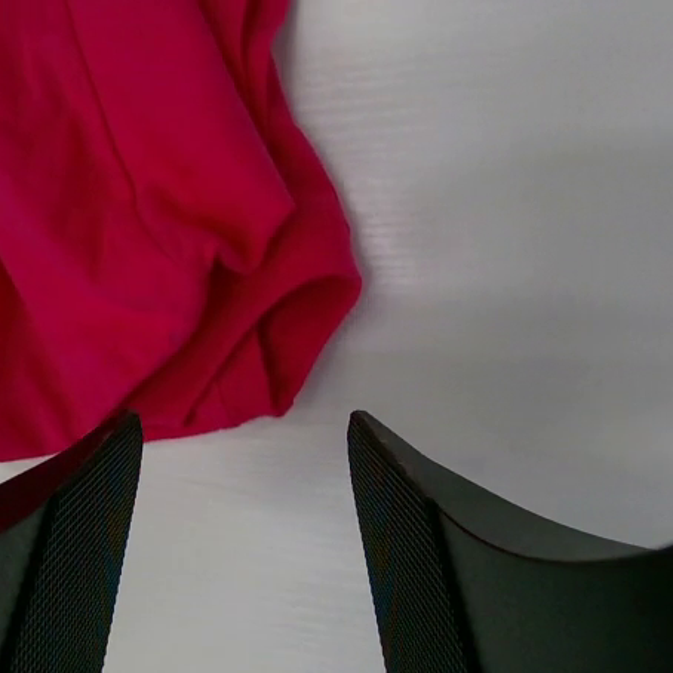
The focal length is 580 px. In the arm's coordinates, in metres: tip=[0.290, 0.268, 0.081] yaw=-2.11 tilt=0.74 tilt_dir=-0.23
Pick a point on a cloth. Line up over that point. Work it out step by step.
Cloth: at (60, 214)
Going straight down, the gripper lands at: (287, 377)
Gap right in the image ≈ -0.081 m
Gap up in the image ≈ 0.057 m
Image right, in the arm's axes = (cos(yaw), sin(yaw)) = (cos(-2.11), sin(-2.11)) = (-0.513, -0.858)
Image up, in the arm's axes = (-sin(yaw), cos(yaw)) = (0.858, -0.513)
Move = gap right × image right + gap up × image up = -0.081 × (-0.513, -0.858) + 0.057 × (0.858, -0.513) = (0.090, 0.040) m
Goal = tip + move = (0.290, 0.268) + (0.090, 0.040) = (0.380, 0.308) m
Distance to move = √(0.090² + 0.040²) = 0.098 m
Lined up to begin with (within 0.02 m)? 0.098 ≥ 0.02, so no
